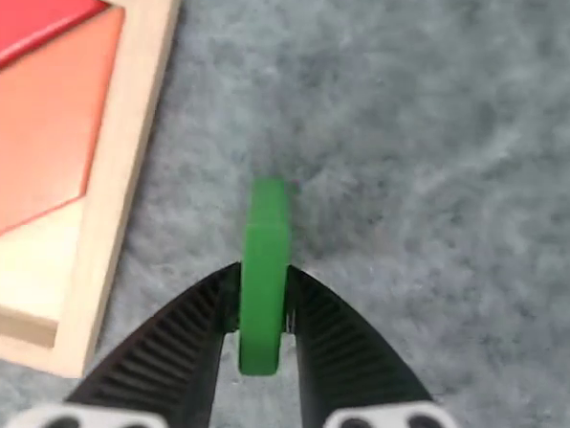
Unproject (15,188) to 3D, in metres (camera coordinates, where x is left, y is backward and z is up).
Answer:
(0.072, -0.115, 0.007)

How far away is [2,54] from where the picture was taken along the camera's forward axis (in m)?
0.10

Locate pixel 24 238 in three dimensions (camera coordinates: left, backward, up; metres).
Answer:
(0.078, -0.128, -0.007)

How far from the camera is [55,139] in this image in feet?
0.36

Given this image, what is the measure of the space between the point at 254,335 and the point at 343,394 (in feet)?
0.10

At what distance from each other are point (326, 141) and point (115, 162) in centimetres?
5.6

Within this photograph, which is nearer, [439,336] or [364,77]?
[364,77]

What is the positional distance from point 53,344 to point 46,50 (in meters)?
0.09

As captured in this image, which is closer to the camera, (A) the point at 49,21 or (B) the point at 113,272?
(A) the point at 49,21

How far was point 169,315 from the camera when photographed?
0.10 metres

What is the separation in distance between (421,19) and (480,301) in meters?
0.09

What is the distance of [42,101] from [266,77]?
0.183ft

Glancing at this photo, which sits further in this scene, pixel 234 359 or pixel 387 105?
pixel 234 359

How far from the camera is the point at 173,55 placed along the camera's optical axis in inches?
4.33

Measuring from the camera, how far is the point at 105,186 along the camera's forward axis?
0.11 m

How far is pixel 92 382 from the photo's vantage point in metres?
0.08

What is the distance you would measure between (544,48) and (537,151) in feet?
0.09

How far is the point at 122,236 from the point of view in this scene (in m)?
0.13

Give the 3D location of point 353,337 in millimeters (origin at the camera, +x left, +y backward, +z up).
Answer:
(-15, -99, -28)

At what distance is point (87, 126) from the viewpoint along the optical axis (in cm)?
10.8

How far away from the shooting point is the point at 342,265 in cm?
13.3
